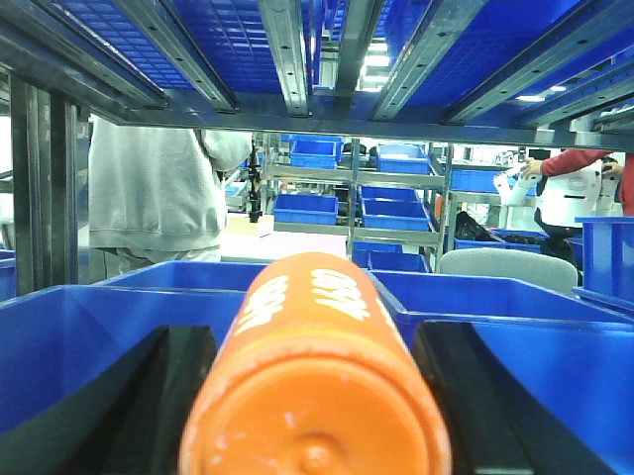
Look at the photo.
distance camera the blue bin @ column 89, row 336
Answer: About 24.2 inches.
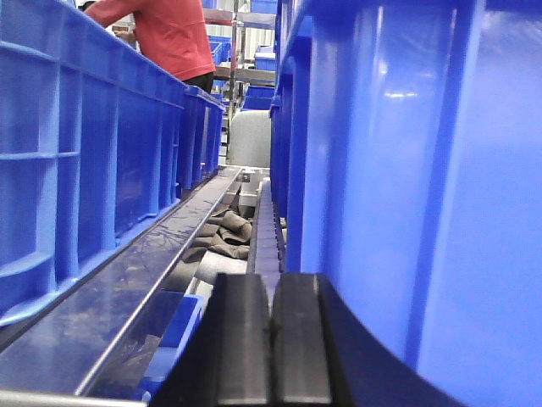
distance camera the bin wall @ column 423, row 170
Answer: About 6.3 inches.
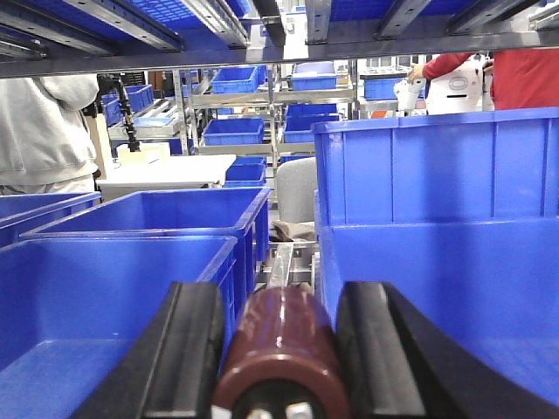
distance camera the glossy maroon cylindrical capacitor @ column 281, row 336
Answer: About 4.0 inches.
